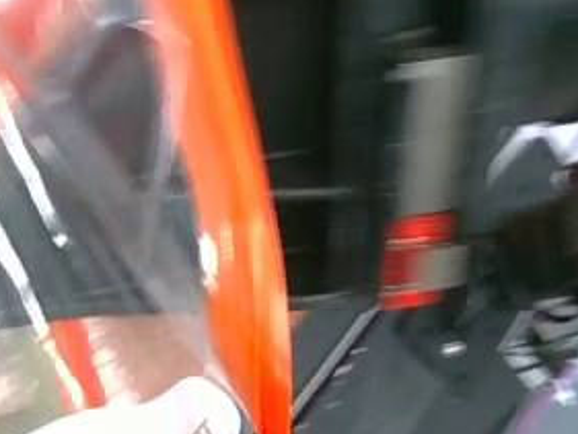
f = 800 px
1. need distance the surface at (354, 155) to the surface at (504, 202)
Roughly is fine.
~42 cm
2. What is the Euclidean distance between the surface at (537, 379) and the surface at (570, 79)? Roughly is fine.
~42 cm
3. Let me know the depth of the surface at (504, 202). Roughly is fine.
Roughly 54 cm.
4. I'd like the distance from the camera to the surface at (354, 155). Roughly is fine.
It's roughly 14 cm from the lens.
5. How far is the surface at (482, 91) from me, looking through this camera? Roughly is fine.
Maybe 13 cm.
